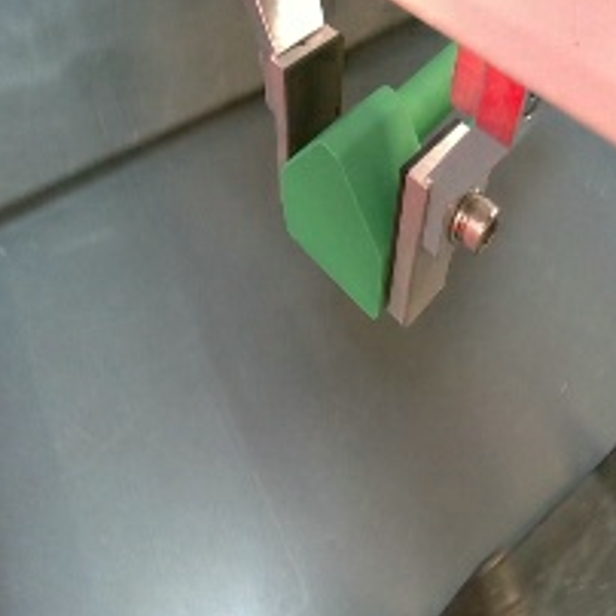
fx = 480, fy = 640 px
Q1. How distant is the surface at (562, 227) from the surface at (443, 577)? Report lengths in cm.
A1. 13.8

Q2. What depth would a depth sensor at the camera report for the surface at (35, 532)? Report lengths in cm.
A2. 16.6

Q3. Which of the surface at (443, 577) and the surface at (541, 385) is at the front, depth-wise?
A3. surface at (443, 577)

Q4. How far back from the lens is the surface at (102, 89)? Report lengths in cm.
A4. 23.4

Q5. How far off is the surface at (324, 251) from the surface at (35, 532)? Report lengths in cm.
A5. 12.5

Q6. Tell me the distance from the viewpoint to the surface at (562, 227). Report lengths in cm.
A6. 21.9

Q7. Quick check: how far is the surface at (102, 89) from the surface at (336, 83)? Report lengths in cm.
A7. 14.5

